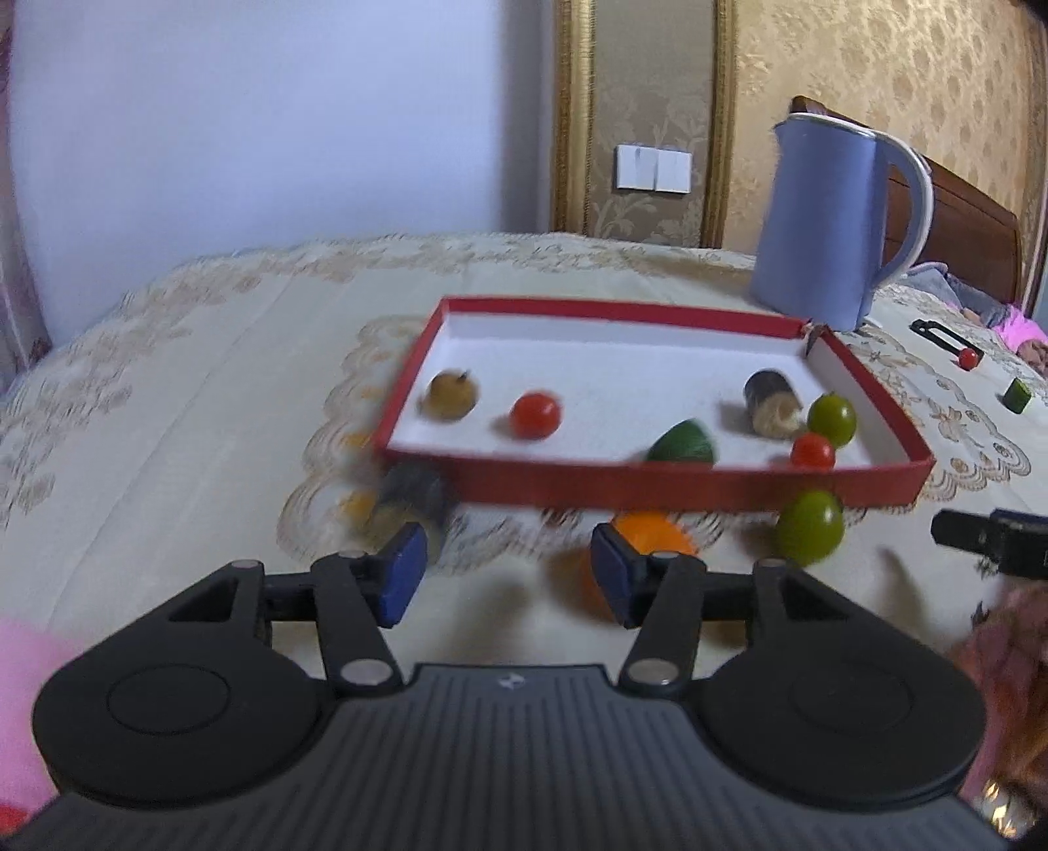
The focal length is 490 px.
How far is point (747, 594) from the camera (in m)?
0.09
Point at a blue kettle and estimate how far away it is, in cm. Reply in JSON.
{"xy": [821, 226], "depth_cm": 39.6}
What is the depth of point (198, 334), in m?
0.39
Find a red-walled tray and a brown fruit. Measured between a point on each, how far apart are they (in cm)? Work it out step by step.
Red-walled tray: at (688, 488), depth ≈ 20.9 cm
Brown fruit: at (451, 394), depth ≈ 26.9 cm
Offset in the image plane ≈ 12.2 cm
Depth offset = 26.9 - 20.9 = 6.0 cm
Straight-line distance = √(offset in the image plane² + depth offset²) = √(12.2² + 6.0²) = 13.6 cm
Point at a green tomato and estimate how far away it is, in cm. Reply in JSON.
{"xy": [832, 419], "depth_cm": 24.9}
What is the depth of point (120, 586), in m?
0.16
